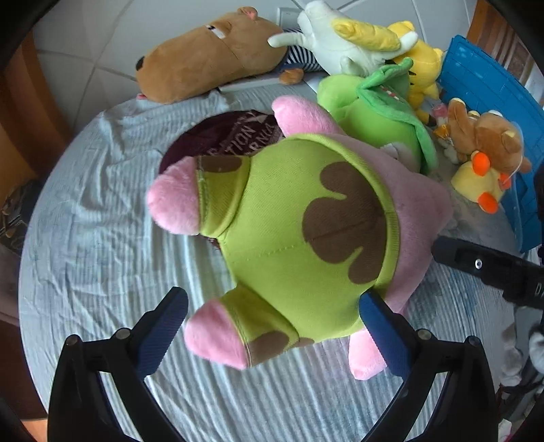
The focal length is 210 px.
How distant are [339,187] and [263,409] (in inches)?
7.53

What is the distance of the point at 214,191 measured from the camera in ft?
0.355

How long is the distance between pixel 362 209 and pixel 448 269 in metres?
0.231

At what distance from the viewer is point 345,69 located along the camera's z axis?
214 mm

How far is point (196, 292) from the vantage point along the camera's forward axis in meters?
0.181

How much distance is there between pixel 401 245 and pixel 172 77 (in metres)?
0.383

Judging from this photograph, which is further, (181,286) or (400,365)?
(181,286)

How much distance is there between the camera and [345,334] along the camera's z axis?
0.387 ft

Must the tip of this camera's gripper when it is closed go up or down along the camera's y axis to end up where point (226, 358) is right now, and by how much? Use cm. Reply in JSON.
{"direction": "down", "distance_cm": 3.7}

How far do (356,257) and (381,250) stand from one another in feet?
0.053

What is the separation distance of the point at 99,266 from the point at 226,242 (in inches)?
7.41

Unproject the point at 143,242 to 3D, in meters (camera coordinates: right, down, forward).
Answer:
(-0.140, 0.014, 0.198)

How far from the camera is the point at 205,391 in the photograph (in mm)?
139

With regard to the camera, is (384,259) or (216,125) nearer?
(384,259)

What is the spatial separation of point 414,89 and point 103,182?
0.567 m

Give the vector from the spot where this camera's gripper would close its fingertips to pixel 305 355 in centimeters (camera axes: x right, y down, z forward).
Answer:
(3.1, 7.9, 3.1)

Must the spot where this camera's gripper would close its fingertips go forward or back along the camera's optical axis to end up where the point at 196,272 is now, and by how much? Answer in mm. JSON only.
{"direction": "forward", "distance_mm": 59}

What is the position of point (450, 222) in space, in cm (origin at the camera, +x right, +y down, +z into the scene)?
(28.4, -1.2, 24.1)

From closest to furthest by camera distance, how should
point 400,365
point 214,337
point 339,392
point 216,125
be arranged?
1. point 400,365
2. point 214,337
3. point 339,392
4. point 216,125

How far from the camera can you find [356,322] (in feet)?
0.370

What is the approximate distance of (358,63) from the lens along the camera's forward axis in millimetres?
214

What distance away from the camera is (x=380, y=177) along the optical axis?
10.4 cm

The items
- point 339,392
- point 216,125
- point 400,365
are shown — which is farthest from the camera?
point 216,125

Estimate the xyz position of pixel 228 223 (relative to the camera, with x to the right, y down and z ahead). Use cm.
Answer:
(-2.4, -0.3, 11.5)

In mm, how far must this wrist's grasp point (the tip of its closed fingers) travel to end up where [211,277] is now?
81

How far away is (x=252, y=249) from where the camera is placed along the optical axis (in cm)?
11.2
